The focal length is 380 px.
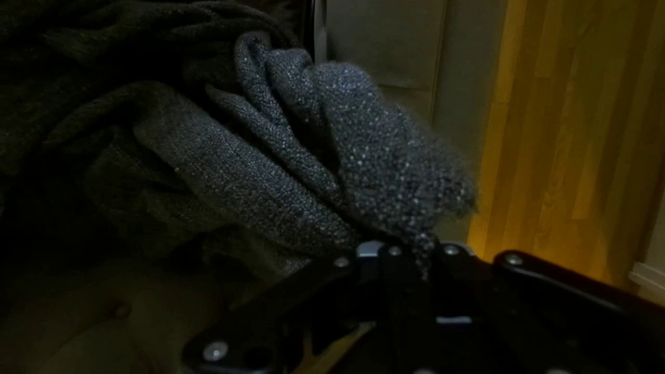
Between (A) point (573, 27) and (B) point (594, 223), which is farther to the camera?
(B) point (594, 223)

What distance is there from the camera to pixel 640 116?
1.197m

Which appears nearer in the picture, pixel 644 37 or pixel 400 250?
pixel 400 250

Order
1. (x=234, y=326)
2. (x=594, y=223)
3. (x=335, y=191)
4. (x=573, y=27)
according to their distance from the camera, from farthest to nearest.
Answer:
(x=594, y=223) → (x=573, y=27) → (x=335, y=191) → (x=234, y=326)

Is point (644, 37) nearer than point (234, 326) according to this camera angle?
No

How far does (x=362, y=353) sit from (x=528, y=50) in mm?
1218

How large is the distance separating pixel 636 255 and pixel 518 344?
1620 millimetres

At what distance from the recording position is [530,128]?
3.757ft

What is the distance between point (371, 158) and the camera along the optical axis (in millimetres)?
142

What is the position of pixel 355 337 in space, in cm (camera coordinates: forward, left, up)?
(12.3, -0.6, -4.8)

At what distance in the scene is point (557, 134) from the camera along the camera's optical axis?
1.167m

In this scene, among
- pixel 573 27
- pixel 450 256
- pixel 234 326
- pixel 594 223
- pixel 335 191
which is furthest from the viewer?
pixel 594 223

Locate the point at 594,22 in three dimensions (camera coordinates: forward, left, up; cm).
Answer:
(110.0, -74.6, 48.0)

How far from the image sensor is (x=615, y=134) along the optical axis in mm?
1199

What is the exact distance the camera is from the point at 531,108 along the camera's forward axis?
1.131 metres

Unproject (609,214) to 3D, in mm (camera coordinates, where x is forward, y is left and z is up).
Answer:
(1267, -910, -86)

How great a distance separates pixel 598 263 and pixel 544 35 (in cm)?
79.2

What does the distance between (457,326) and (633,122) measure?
1447 mm

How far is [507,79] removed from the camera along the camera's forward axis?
1097mm

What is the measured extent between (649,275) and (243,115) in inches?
63.56

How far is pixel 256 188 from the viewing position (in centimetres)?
14.6

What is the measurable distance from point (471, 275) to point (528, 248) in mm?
1296

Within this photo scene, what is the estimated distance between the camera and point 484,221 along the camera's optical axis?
1195 millimetres
